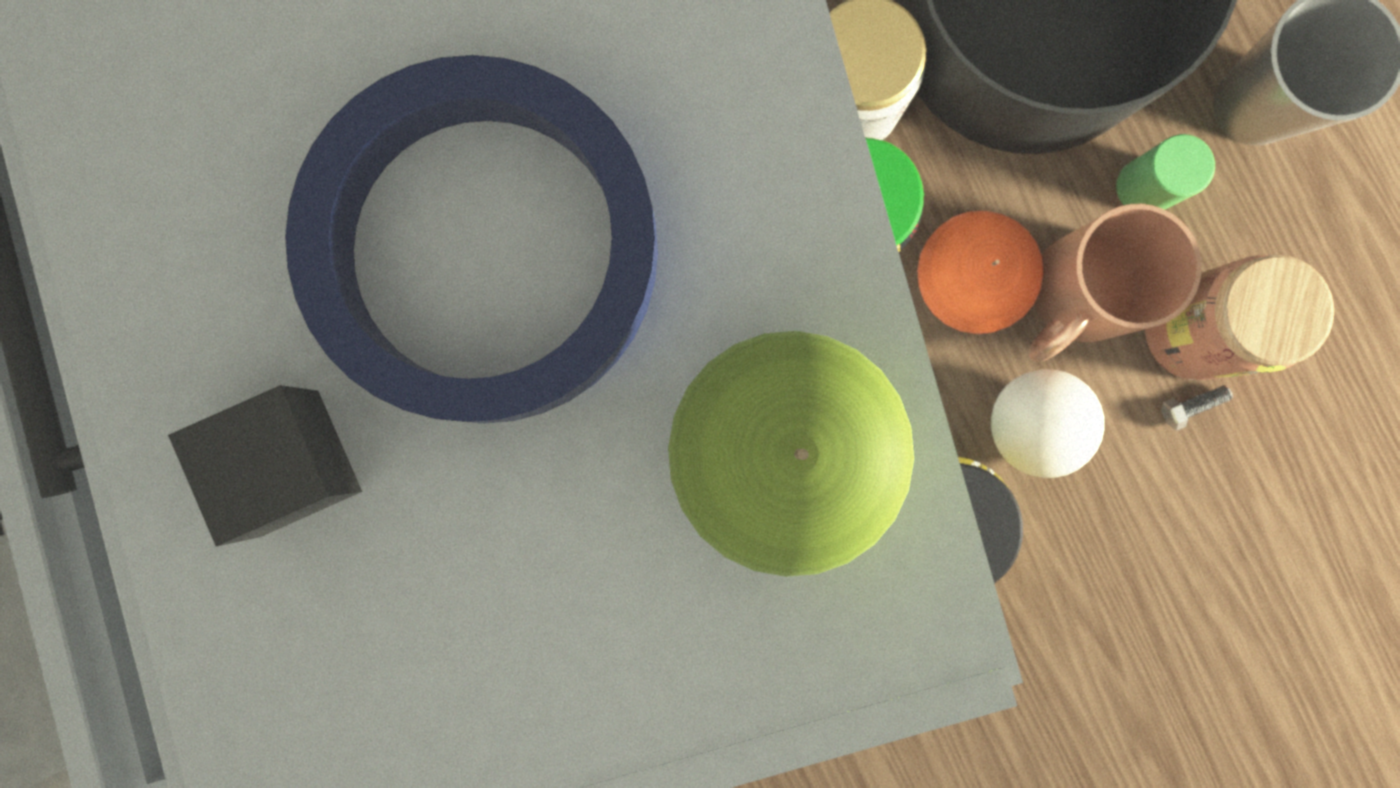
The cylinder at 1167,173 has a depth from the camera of 0.779m.
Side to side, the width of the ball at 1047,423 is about 0.070m.
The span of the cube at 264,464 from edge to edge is 0.041m.
